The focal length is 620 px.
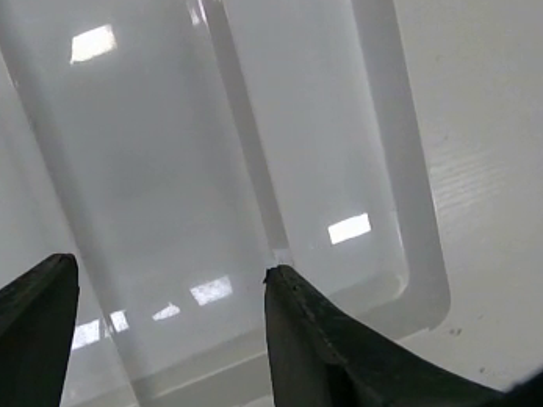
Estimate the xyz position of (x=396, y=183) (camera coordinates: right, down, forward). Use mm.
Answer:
(73, -12, 378)

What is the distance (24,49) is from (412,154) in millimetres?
221

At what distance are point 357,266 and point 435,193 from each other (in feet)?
0.217

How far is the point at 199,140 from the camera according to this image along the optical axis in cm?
32.6

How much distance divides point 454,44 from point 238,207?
0.157m

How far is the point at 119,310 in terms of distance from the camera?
1.091 feet

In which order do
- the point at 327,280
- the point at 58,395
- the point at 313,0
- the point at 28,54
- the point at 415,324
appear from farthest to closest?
the point at 415,324
the point at 327,280
the point at 313,0
the point at 28,54
the point at 58,395

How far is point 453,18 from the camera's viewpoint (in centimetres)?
36.6

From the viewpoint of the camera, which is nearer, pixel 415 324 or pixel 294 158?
pixel 294 158

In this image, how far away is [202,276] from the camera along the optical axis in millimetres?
346

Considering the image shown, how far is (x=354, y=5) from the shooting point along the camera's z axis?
34.0 cm

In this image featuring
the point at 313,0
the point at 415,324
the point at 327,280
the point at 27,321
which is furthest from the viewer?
the point at 415,324

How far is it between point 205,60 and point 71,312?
0.202 m

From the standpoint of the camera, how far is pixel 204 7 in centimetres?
31.0

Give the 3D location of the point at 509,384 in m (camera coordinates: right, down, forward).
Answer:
(0.165, 0.127, 0.453)

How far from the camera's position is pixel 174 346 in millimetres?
350

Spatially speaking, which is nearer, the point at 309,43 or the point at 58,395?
the point at 58,395

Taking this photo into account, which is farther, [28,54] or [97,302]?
[97,302]

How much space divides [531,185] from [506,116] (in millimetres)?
51

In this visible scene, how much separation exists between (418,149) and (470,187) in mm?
65

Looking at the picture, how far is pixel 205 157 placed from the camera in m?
0.329

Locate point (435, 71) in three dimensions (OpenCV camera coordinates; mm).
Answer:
(94, -77, 370)

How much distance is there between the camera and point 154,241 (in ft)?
1.083
